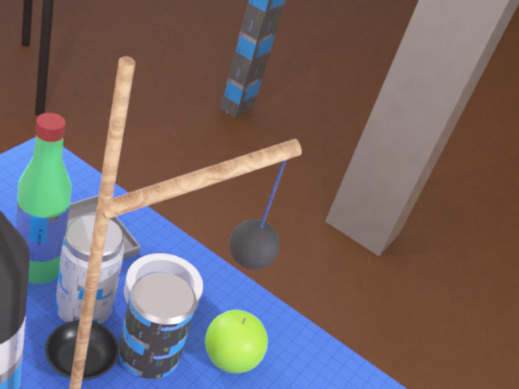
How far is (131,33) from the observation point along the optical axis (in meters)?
2.703

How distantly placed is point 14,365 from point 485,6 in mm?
1319

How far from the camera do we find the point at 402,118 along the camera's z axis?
189.0 centimetres

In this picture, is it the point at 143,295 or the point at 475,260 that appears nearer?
the point at 143,295

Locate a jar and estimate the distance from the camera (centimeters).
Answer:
(78, 269), 83.0 centimeters

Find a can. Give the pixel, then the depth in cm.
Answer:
(156,325), 80.2 cm

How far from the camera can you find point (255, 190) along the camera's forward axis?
87.25 inches

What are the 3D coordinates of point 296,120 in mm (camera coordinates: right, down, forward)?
(125, -252, 2549)

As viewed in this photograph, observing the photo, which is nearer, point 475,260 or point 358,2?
point 475,260

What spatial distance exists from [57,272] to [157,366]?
192 mm

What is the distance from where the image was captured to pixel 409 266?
2.134 m

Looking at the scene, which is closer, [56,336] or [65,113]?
[56,336]

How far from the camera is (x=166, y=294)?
827mm

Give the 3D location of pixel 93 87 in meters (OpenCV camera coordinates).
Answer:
(-0.531, -0.344, 2.399)

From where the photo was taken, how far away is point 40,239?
88.3cm

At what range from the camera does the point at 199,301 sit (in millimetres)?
977

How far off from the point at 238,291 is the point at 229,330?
0.463 feet

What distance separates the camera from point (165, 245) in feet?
3.406

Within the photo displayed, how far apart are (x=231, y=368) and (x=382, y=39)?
2.522 metres
